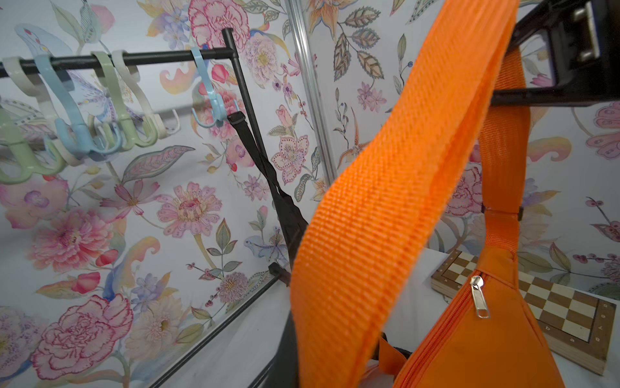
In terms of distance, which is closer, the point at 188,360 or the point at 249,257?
the point at 188,360

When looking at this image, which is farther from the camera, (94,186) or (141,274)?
(141,274)

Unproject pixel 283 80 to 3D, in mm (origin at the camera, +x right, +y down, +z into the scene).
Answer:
(-77, -332, 706)

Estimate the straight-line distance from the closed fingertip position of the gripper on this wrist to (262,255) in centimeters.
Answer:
65.8

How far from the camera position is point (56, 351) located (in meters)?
0.420

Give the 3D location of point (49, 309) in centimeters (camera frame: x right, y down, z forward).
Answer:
(-48.6, 21.3, 40.9)

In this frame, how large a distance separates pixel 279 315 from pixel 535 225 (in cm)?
61.9

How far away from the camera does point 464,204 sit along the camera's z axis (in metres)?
0.560

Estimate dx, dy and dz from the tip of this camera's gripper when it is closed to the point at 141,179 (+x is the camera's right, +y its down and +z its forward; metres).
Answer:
(-0.374, -0.071, 0.396)

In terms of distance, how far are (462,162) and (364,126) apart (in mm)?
661

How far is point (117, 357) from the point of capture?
0.479 m

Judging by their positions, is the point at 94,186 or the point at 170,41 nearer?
the point at 94,186

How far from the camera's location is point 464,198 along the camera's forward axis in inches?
21.83

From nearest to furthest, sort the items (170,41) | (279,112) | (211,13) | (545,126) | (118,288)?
1. (545,126)
2. (118,288)
3. (170,41)
4. (211,13)
5. (279,112)

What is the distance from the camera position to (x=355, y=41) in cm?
60.3

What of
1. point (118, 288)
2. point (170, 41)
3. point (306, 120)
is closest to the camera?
point (118, 288)

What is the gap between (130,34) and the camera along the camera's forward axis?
46.1 centimetres

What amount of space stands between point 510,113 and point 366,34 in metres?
0.544

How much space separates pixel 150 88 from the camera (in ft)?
1.610

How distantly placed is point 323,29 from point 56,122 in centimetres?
65.1

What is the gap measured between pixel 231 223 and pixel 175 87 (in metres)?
0.356

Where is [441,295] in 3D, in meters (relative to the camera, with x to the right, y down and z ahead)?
(0.300, 0.221, 0.485)

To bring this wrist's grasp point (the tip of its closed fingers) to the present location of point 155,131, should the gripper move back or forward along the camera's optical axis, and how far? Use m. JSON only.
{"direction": "forward", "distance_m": 0.238}

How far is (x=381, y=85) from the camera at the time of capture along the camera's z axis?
0.599 metres

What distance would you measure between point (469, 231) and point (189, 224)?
2.413 feet

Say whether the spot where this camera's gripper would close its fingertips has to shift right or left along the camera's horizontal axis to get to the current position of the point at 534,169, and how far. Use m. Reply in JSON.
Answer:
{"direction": "right", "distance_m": 0.467}

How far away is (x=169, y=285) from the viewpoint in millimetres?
540
